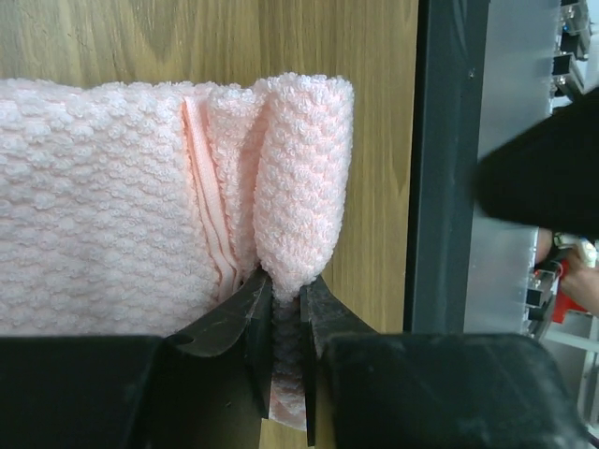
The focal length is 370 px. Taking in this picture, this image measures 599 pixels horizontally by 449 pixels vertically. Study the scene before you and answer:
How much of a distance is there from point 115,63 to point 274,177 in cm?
5.5

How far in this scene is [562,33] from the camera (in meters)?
0.66

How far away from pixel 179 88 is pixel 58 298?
6.8 cm

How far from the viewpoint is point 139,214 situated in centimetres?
10.5

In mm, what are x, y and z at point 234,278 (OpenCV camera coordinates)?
(-24, 17, 132)

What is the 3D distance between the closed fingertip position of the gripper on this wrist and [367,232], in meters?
0.09

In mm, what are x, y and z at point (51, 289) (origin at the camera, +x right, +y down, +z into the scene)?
(-64, 15, 92)

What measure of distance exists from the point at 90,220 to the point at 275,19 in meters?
0.11

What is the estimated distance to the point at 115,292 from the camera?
0.342 ft

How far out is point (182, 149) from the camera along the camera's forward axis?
11.1 centimetres

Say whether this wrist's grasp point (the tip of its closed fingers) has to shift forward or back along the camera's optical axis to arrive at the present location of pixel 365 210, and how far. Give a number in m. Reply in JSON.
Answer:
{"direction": "forward", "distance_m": 0.067}

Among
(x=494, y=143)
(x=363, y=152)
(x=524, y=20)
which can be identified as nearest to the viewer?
(x=363, y=152)

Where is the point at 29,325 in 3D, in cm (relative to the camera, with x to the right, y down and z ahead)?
(-6.8, 2.4, 9.1)

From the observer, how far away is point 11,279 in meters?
0.09

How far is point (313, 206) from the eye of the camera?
115 mm

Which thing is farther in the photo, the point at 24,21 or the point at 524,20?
the point at 524,20

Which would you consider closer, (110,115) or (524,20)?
(110,115)

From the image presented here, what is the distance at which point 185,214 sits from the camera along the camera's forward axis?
0.381 ft

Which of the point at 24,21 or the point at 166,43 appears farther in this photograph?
the point at 166,43

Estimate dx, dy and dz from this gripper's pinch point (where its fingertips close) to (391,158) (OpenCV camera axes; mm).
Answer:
(63, -62, 85)

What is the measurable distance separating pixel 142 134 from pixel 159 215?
0.079 feet

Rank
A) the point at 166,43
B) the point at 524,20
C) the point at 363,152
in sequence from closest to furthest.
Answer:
the point at 166,43 < the point at 363,152 < the point at 524,20

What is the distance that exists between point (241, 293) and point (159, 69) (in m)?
0.07

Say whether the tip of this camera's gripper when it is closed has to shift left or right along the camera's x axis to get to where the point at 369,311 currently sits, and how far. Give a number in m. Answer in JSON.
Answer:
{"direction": "right", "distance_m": 0.049}

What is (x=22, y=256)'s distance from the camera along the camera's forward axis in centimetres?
8.8

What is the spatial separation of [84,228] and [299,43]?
0.12m

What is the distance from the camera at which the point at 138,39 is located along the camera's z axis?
106mm
